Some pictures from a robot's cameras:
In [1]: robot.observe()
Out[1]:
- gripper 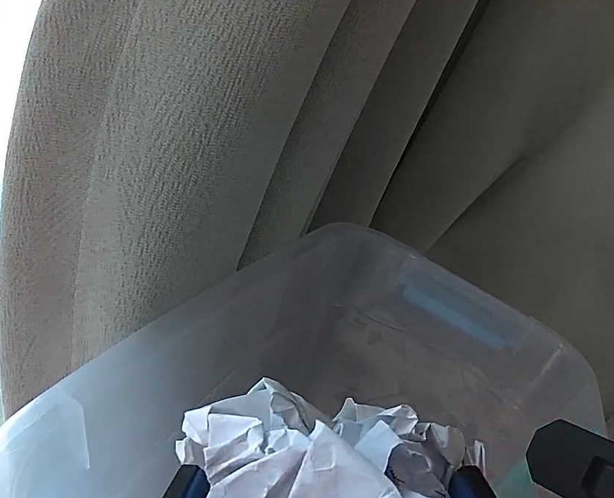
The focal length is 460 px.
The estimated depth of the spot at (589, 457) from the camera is 8.2cm.
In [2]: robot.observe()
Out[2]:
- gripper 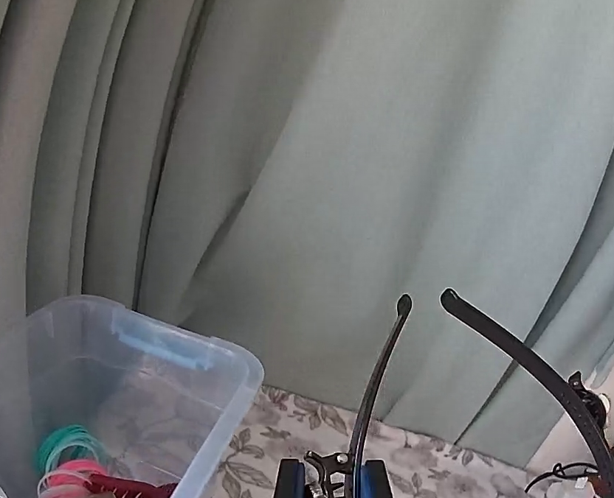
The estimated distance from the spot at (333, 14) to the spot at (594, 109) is 27.4cm.
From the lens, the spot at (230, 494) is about 40.3cm away.
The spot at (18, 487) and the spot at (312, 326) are 37.6cm apart.
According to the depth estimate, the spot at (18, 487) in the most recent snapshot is 31.1cm from the camera.
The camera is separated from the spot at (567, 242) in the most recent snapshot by 42.6cm.
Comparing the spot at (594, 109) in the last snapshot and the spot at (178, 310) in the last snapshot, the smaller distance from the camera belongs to the spot at (594, 109) in the last snapshot.
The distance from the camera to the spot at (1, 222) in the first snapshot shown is 13.0cm.
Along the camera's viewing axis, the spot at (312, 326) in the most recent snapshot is 54.1cm out.
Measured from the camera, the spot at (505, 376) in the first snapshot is 28.4cm away.
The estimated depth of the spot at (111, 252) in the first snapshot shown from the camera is 14.0cm.
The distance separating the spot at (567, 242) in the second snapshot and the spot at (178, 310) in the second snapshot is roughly 47.1cm.
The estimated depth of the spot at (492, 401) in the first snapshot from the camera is 29.1cm.
